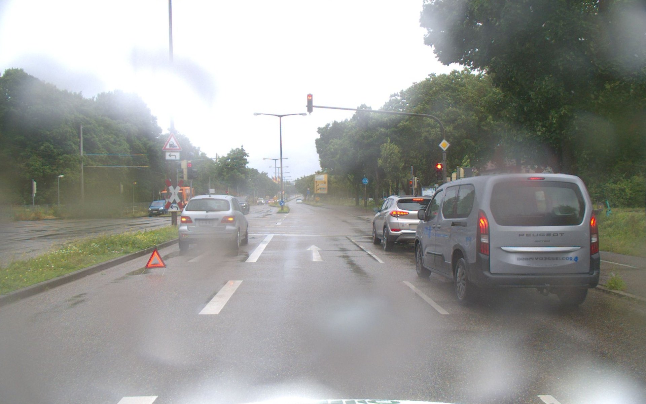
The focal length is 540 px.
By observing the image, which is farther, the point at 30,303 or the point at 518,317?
the point at 30,303

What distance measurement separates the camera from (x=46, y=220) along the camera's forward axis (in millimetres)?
47963

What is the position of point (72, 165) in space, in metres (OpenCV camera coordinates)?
(-32.56, -4.00, 69.23)

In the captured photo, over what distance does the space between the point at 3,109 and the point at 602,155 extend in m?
67.3

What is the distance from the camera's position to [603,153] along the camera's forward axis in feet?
54.5

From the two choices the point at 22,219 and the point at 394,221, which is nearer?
the point at 394,221

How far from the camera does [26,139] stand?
66608 millimetres

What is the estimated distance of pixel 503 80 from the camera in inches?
724

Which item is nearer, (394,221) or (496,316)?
(496,316)

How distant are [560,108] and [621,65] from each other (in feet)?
10.6

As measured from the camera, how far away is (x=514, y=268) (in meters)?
7.17

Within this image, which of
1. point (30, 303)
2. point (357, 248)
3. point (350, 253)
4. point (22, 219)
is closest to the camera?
point (30, 303)

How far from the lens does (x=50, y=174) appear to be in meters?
67.0

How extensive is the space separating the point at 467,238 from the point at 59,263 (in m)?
8.08

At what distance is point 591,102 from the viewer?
1628 centimetres

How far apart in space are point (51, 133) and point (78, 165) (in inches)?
202

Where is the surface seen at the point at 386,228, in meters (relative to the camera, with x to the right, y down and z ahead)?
(1.72, 0.84, 15.99)

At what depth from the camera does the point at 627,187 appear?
48.8m

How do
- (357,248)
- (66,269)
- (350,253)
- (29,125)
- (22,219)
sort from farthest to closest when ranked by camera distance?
(29,125) → (22,219) → (357,248) → (350,253) → (66,269)

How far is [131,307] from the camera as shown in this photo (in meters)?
10.7

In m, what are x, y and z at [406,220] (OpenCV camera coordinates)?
(2.28, 0.59, 15.81)

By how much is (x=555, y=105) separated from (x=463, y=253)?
12.3m

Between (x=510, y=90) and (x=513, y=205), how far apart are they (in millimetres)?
12905
